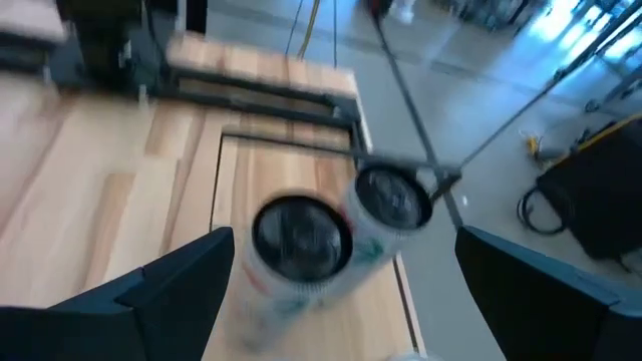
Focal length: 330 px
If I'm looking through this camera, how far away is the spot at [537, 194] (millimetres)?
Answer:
2055
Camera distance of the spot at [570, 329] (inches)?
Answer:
2.6
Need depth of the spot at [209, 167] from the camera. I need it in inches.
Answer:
16.5
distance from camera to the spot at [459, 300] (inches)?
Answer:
55.9
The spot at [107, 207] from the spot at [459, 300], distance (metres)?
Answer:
1.453
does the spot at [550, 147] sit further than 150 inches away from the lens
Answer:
No
